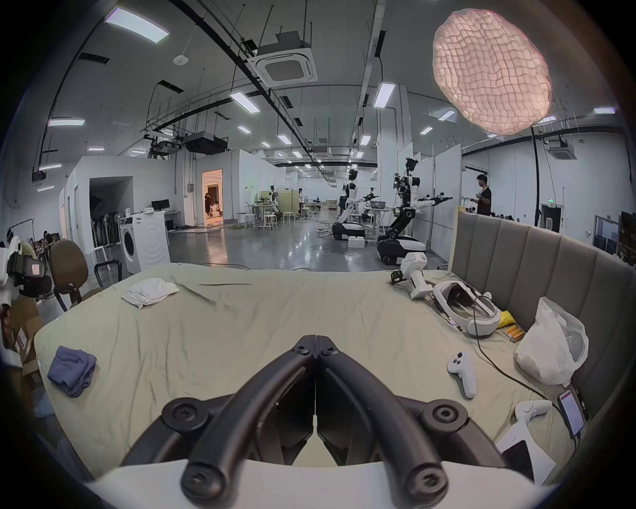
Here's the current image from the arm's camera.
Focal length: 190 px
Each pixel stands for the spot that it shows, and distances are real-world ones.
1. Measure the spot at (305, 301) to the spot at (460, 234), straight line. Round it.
~3 feet.
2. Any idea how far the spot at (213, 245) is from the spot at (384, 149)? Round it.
~18 feet.
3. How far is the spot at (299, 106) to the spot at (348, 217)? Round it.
~16 feet.
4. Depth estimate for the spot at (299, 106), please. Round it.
~18 feet.
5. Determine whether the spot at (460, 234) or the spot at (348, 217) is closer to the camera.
The spot at (460, 234).
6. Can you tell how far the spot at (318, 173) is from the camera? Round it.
~22 feet.
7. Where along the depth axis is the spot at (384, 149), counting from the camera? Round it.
~17 feet.
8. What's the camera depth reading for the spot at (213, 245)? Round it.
~12 feet.
